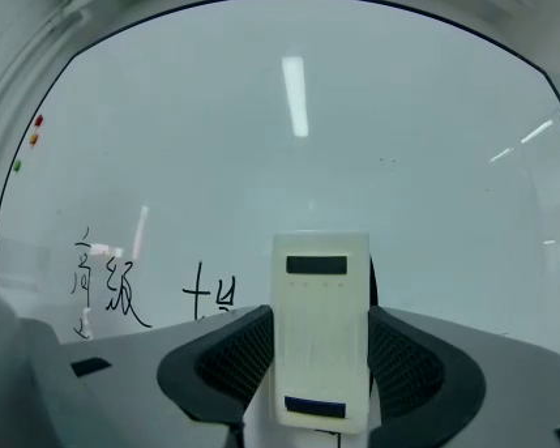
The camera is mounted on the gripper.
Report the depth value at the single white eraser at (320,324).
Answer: Around 3.6 inches.
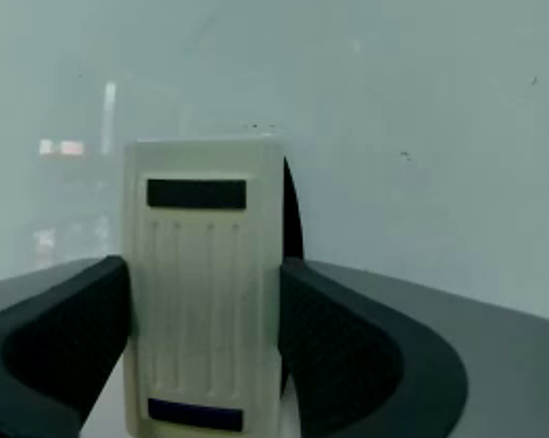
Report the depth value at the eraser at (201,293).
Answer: Around 3.9 inches.
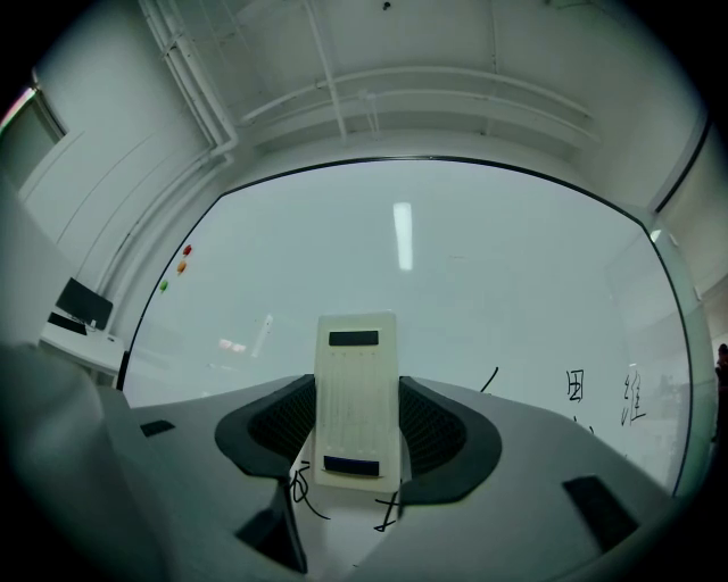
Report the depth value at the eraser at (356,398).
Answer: Around 3.5 inches.
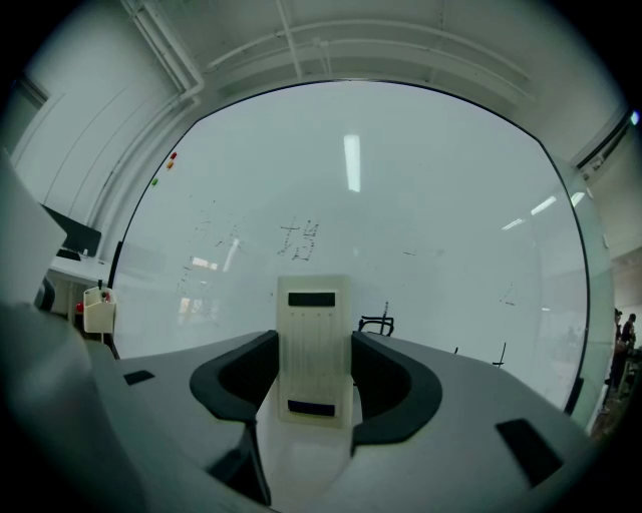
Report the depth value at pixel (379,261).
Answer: Around 5.0 inches.
